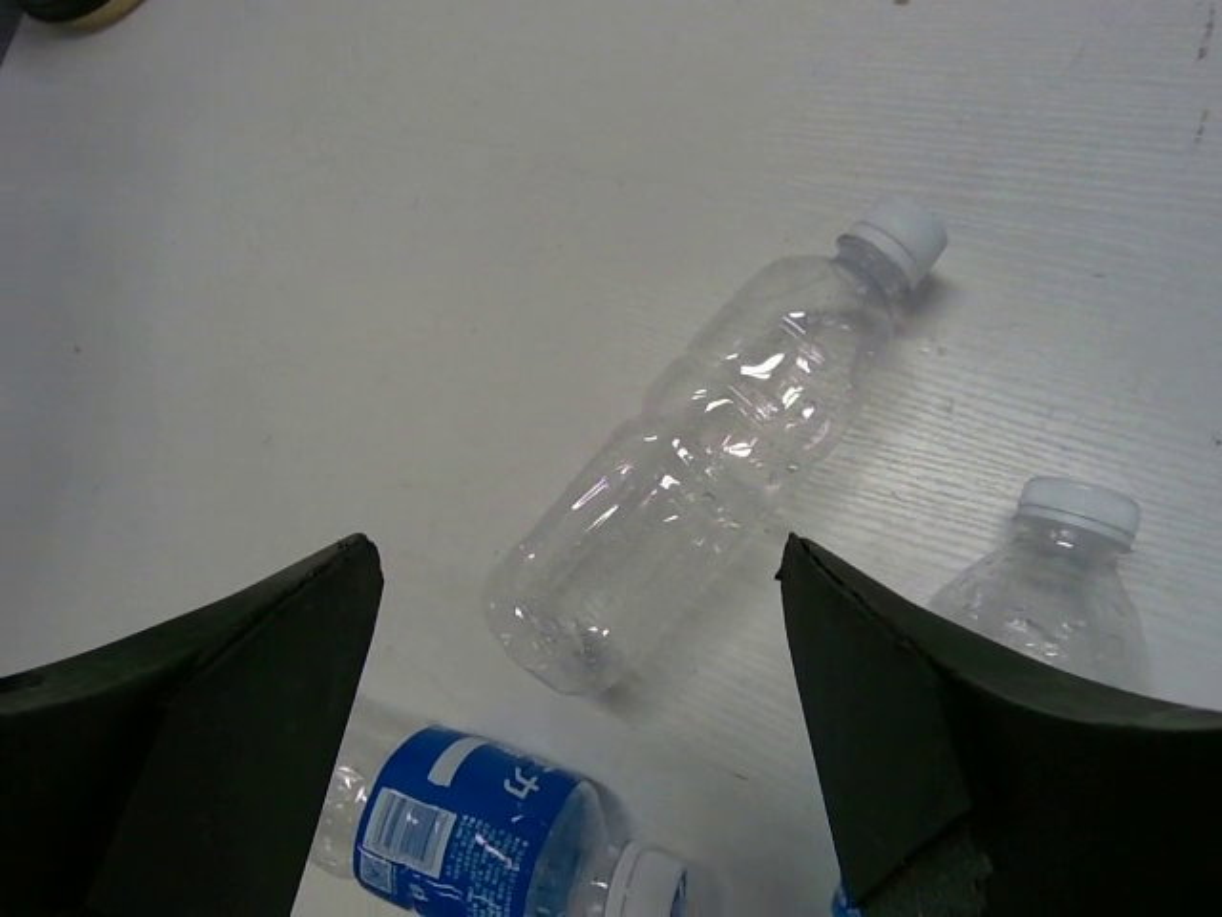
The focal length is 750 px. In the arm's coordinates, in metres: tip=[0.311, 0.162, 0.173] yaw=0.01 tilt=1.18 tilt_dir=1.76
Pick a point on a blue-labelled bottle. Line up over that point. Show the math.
Blue-labelled bottle: pixel (478, 831)
Spot straight below the gripper: (756, 608)
Gap right in the image ~ -0.087 m
Gap up in the image ~ -0.079 m
Image right, in the arm's axes = (cos(yaw), sin(yaw)) = (cos(0.01), sin(0.01)) = (1.000, 0.010)
Image up, in the arm's axes = (-sin(yaw), cos(yaw)) = (-0.010, 1.000)
Move = gap right * image right + gap up * image up = -0.087 * (1.000, 0.010) + (-0.079) * (-0.010, 1.000) = (-0.086, -0.080) m
Target = tip + move = (0.311, 0.162) + (-0.086, -0.080) = (0.225, 0.082) m
Distance to move = sqrt((-0.086)**2 + (-0.080)**2) = 0.117 m
Lined up before the move (within 0.02 m)? 0.117 >= 0.02, so no
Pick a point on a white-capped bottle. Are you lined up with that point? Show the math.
White-capped bottle: pixel (1049, 574)
Spot straight below the gripper: (756, 608)
Gap right in the image ~ 0.098 m
Gap up in the image ~ 0.006 m
Image right, in the arm's axes = (cos(yaw), sin(yaw)) = (cos(0.01), sin(0.01)) = (1.000, 0.010)
Image up, in the arm's axes = (-sin(yaw), cos(yaw)) = (-0.010, 1.000)
Move = gap right * image right + gap up * image up = 0.098 * (1.000, 0.010) + 0.006 * (-0.010, 1.000) = (0.098, 0.007) m
Target = tip + move = (0.311, 0.162) + (0.098, 0.007) = (0.409, 0.169) m
Distance to move = sqrt(0.098**2 + 0.007**2) = 0.098 m
Lined up (within 0.02 m)? 0.098 >= 0.02, so no
